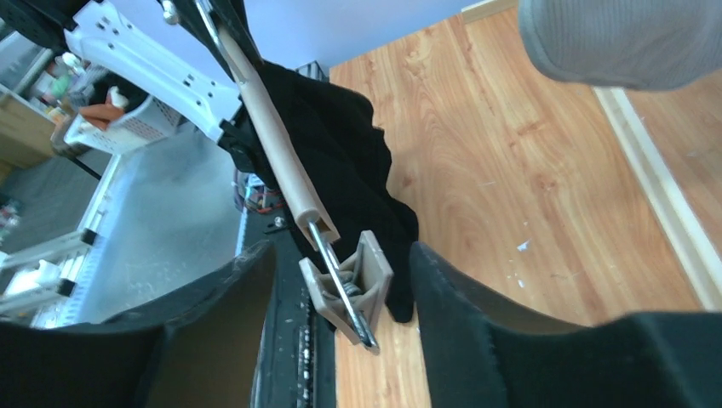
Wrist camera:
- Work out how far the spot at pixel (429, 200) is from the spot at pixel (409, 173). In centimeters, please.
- 5.6 cm
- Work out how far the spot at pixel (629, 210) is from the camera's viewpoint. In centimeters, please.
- 36.6 cm
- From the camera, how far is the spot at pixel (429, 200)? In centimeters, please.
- 47.2 cm
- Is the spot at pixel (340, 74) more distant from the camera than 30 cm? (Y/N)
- Y
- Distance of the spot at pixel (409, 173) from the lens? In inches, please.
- 20.0 in
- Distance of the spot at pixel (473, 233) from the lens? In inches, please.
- 16.6 in
